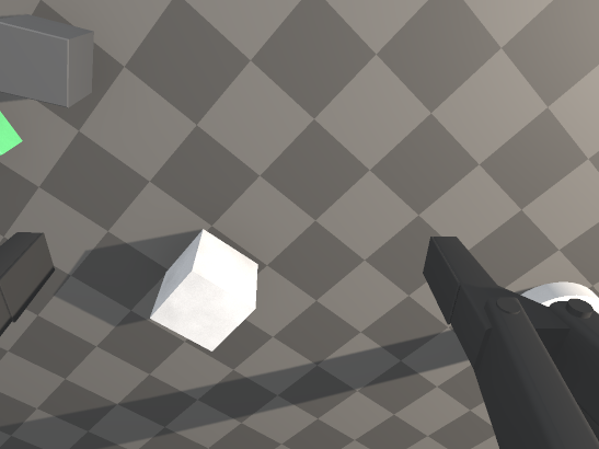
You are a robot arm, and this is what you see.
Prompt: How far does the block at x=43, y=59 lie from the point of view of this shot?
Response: 0.218 m

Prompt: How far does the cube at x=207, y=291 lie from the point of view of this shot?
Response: 0.282 m

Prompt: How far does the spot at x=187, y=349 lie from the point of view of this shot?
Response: 0.379 m

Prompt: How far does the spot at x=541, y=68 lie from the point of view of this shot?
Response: 0.271 m

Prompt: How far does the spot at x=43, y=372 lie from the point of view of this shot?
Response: 0.384 m

